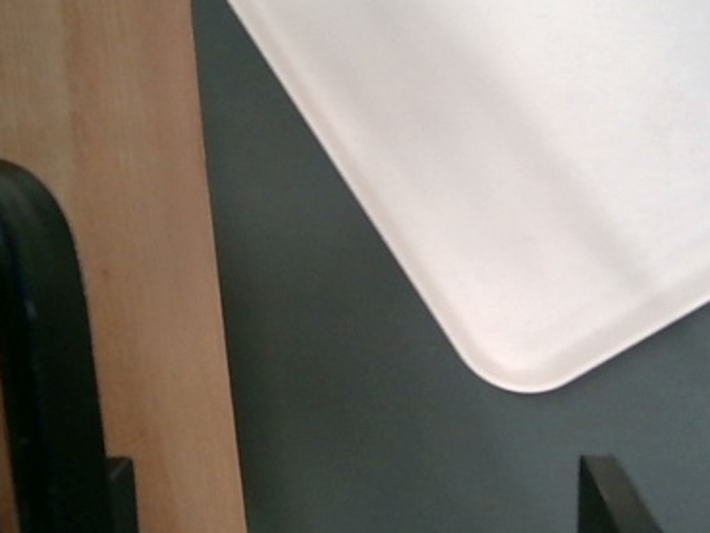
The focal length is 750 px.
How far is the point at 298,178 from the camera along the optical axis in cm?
37.7

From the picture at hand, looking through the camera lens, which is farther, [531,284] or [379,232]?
[379,232]

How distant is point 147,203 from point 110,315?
1.35 inches

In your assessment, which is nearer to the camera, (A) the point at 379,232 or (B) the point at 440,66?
(B) the point at 440,66

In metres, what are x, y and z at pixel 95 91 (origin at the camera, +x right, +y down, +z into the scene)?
(-0.064, -0.043, 0.184)

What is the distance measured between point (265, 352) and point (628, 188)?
20.3 cm

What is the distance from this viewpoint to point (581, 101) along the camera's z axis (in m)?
0.318

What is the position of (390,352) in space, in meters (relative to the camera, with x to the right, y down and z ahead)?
(0.018, 0.042, 0.375)

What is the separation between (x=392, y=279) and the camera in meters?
0.368

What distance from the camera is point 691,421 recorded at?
32.8 cm

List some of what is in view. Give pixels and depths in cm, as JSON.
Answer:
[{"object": "handle", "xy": [33, 329], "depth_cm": 10.6}]

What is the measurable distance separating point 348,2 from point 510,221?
129mm

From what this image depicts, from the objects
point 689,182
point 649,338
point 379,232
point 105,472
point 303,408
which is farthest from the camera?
point 303,408

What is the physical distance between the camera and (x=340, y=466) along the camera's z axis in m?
0.397

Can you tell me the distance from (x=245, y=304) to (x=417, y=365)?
0.322ft

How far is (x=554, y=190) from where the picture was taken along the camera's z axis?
0.329m

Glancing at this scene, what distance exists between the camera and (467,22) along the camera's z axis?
33.0 cm

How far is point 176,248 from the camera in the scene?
8.60 inches
